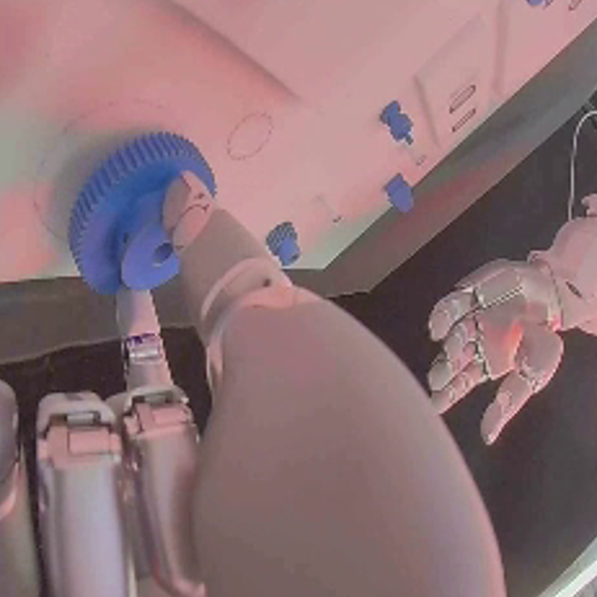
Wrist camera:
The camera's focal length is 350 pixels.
the surface at [73, 174] or the surface at [332, 280] nearer camera = The surface at [73, 174].
the surface at [205, 104] distance from viewpoint = 12.4 centimeters.
farther from viewpoint the surface at [16, 241] vs the surface at [236, 148] = The surface at [236, 148].
depth to the surface at [404, 223] = 45.1 centimeters.
